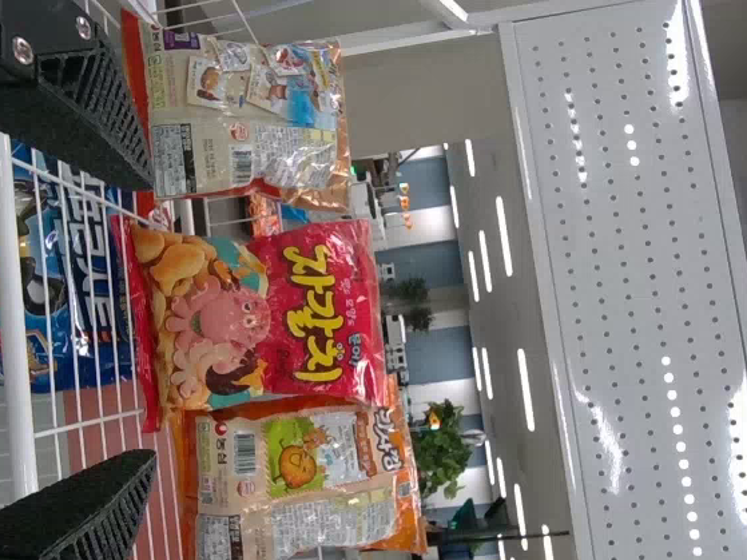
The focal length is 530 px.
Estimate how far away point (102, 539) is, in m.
0.11
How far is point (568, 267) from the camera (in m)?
0.49
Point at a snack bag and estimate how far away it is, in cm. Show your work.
Location: (245, 119)
Edge pixels: (228, 194), (240, 44)
Span in pixels = sqrt((240 - 228)**2 + (194 - 44)**2) = 150 px
Physical span ~ 13.2 cm
Depth = focal length * physical span / span in pixels = 530 * 13.2 / 150 = 46.6 cm
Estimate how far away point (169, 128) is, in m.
0.43
